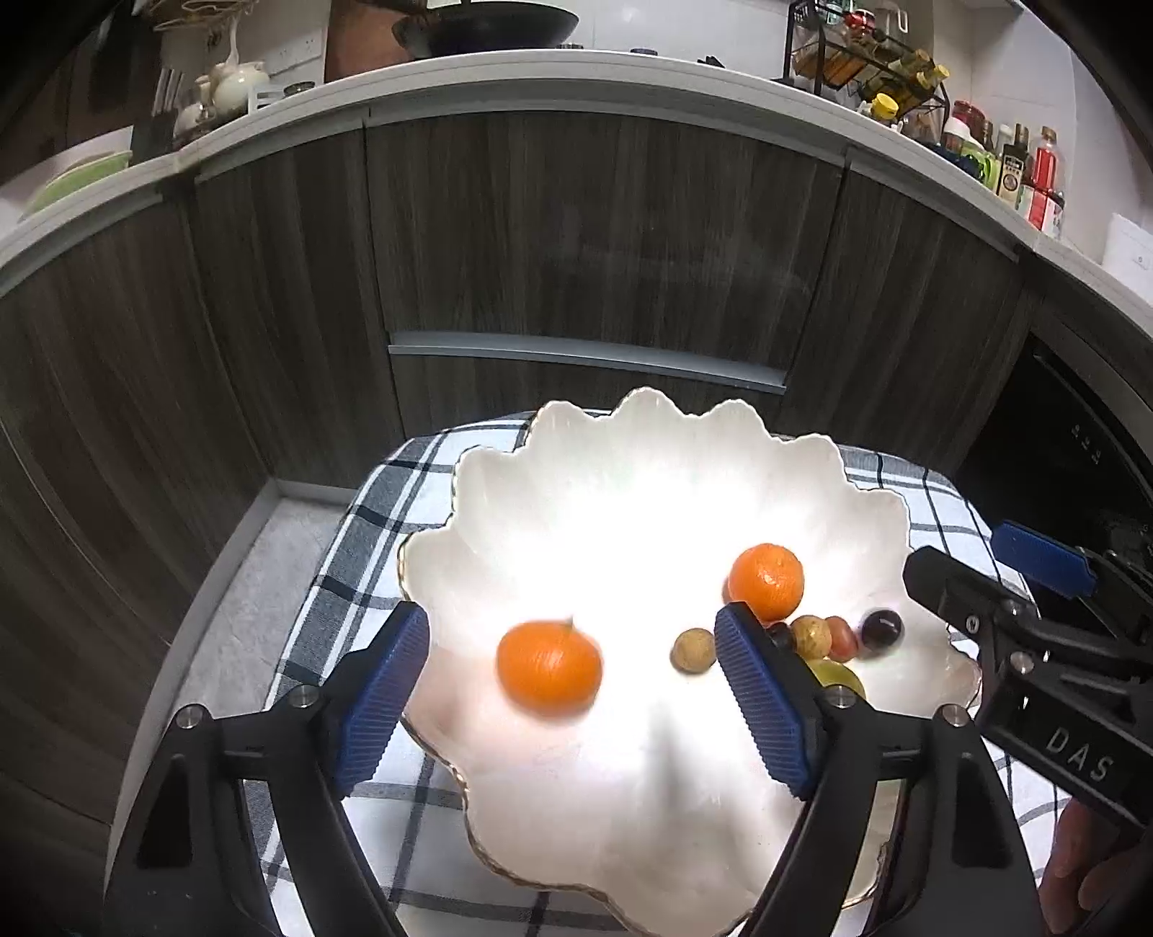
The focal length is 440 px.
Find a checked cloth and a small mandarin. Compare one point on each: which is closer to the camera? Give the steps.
Checked cloth: at (406, 818), depth ≈ 14.6 cm
Small mandarin: at (546, 665), depth ≈ 16.8 cm
Depths: 14.6 < 16.8
Answer: checked cloth
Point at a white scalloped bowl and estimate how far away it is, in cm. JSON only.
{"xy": [618, 522], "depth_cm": 26.6}
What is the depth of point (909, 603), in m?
0.19
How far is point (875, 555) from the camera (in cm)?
22.2
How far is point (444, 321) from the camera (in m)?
0.56
